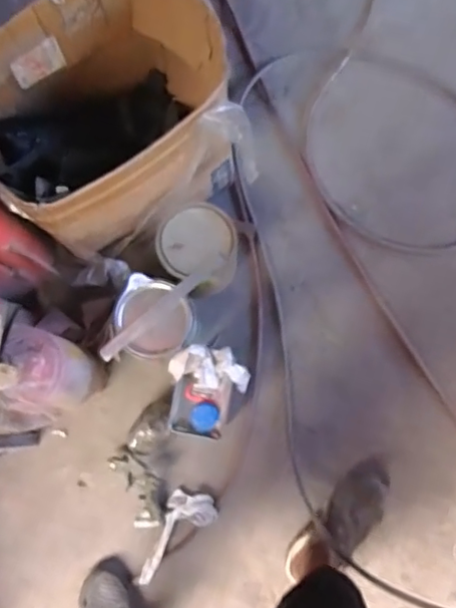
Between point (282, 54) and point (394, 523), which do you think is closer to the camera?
point (394, 523)

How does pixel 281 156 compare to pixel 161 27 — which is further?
pixel 281 156

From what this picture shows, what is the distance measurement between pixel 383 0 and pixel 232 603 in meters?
1.538

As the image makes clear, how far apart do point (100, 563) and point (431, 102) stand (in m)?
1.277

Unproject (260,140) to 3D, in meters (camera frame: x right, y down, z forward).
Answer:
(0.079, -0.402, 1.405)

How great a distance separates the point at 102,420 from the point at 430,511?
726 millimetres

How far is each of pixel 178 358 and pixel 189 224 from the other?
286mm

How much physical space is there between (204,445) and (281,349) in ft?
0.889

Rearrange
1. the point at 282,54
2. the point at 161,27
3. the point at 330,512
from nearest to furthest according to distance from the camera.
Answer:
1. the point at 161,27
2. the point at 330,512
3. the point at 282,54

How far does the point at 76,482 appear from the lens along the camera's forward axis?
4.168ft

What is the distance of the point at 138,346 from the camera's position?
111.1 cm

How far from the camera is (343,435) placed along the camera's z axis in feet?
4.129

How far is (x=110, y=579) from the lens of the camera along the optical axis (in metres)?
1.191

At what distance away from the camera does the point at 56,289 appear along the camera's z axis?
51.32 inches

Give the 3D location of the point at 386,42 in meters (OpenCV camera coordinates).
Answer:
(0.435, -0.718, 1.564)

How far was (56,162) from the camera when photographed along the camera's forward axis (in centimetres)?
105.6

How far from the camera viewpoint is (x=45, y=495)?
1.261 metres

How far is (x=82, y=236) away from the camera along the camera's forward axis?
1.103 m

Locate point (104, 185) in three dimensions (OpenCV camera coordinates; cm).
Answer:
(-20.9, -20.2, 96.8)

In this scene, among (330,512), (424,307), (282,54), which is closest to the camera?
(330,512)

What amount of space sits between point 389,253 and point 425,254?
0.264 ft

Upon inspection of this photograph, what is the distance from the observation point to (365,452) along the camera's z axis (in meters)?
1.254

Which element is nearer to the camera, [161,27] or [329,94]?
[161,27]
